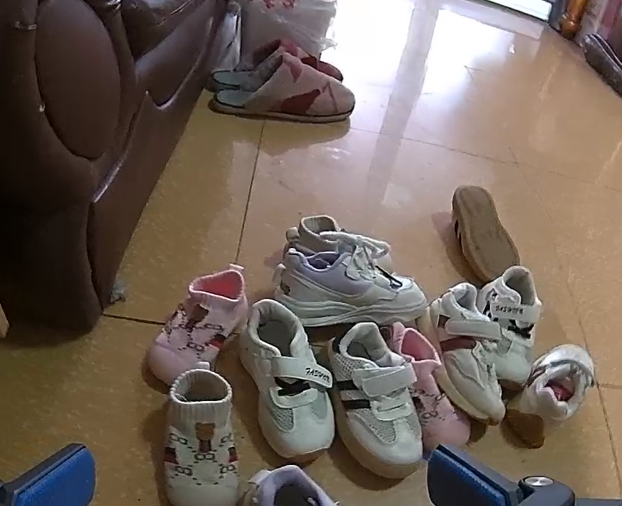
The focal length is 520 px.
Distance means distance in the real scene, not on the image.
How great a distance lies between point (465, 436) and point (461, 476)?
1.398ft

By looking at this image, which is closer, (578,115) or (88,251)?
(88,251)

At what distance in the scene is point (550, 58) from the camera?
1652 millimetres

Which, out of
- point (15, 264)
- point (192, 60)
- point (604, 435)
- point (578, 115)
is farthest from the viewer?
point (578, 115)

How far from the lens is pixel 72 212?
0.439 meters

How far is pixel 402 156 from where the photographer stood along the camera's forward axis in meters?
0.901

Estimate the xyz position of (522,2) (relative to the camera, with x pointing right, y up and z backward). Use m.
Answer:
(0.987, 1.181, -2.070)

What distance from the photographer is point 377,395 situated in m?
0.473

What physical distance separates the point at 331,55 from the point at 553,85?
0.735 meters

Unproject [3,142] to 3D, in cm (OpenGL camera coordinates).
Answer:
(-22.1, 8.8, -33.0)

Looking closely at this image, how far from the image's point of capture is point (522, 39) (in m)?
1.737

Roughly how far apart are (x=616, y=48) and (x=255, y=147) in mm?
1702

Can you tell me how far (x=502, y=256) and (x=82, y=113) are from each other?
554mm

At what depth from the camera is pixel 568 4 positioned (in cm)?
192.9

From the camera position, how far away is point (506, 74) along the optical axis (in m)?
1.369

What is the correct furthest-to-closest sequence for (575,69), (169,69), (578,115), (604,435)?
(575,69)
(578,115)
(169,69)
(604,435)

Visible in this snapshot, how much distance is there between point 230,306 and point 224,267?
4.97 inches

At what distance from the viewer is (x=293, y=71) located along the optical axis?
88.7 cm

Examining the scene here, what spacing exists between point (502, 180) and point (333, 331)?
52.6 centimetres

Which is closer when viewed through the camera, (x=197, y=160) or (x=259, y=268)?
(x=259, y=268)

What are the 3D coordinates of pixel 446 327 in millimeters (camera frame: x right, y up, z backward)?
(146, -77, -545)

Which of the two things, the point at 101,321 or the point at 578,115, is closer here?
the point at 101,321

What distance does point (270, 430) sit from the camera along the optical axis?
46.0 cm
